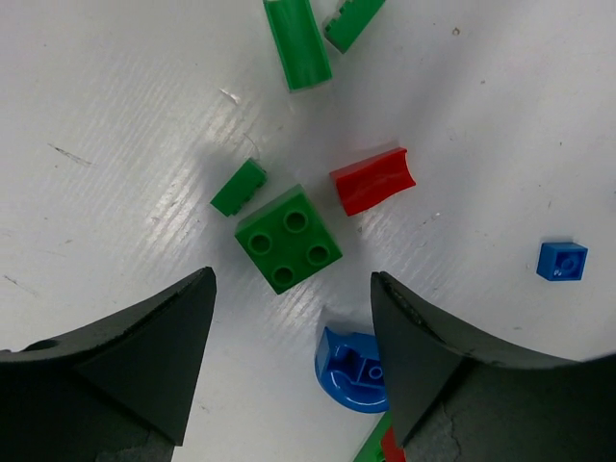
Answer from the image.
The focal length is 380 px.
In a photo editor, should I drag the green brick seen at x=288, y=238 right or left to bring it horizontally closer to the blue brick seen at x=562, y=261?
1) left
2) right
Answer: 2) right
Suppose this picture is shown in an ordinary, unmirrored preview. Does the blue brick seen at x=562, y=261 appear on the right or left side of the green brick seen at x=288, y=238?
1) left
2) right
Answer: 2) right
